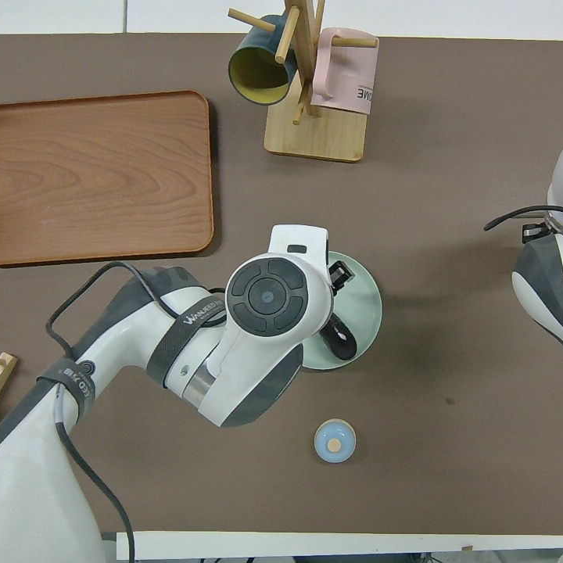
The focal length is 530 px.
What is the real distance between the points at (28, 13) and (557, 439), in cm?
111.2
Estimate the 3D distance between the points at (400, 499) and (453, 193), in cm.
49.1
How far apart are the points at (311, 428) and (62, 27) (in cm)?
77.8
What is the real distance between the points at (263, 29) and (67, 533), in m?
0.568
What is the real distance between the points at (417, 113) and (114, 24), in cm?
52.6
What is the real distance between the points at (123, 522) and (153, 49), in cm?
75.6
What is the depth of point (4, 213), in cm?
85.2
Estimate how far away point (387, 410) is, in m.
0.839
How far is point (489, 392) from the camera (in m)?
0.840
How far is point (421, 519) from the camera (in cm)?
81.8
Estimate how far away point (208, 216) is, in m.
0.850
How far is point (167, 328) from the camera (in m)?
0.486
